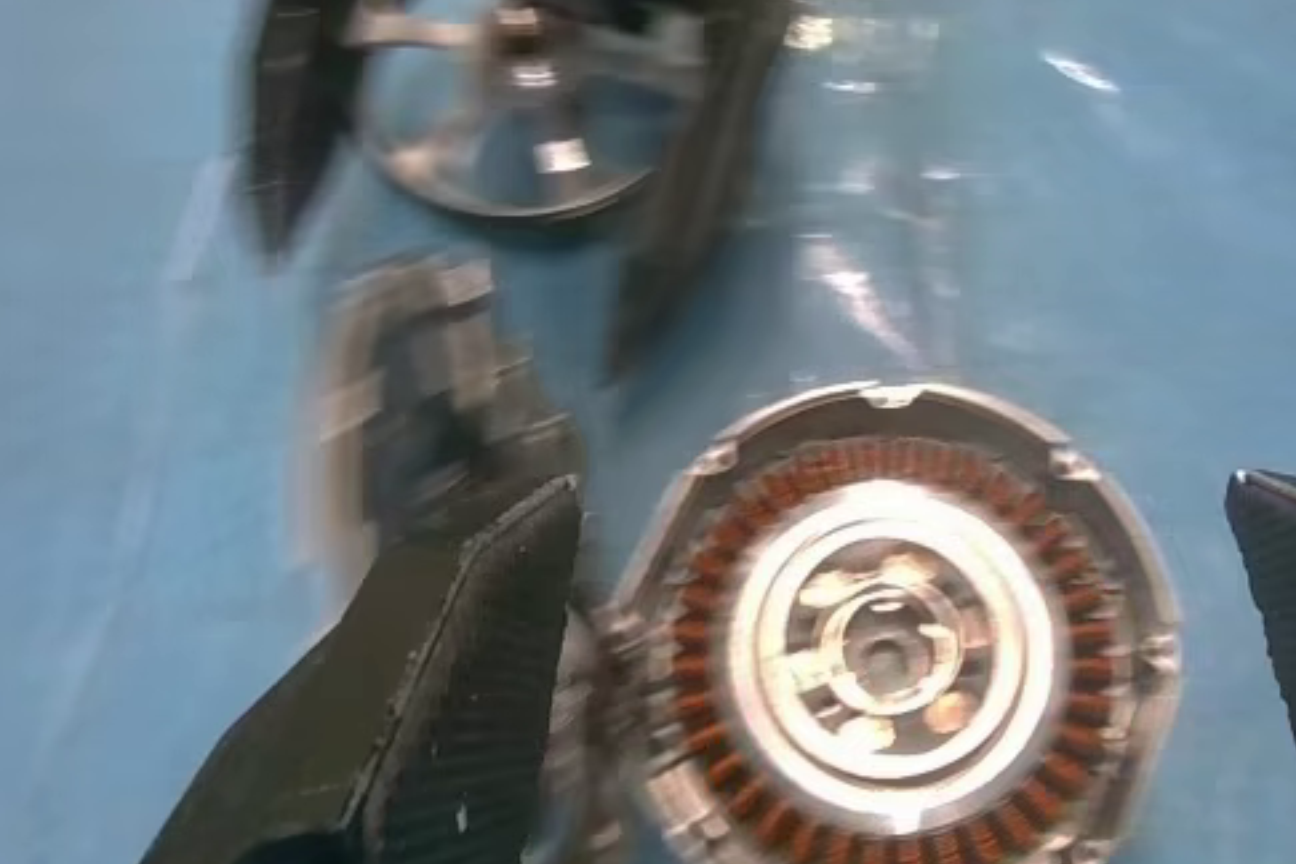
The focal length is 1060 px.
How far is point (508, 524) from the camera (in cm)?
8.6
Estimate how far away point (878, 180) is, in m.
0.269
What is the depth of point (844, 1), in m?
0.291
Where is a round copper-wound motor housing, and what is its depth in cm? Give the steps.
Position in the image: (900, 609)
Endpoints: (636, 669), (1177, 669)
Span in the image = 1177 − 636 = 541 px
Physical span ≈ 9.1 cm
Depth = focal length × physical span ÷ span in the image = 1060 × 9.1 ÷ 541 = 17.8 cm
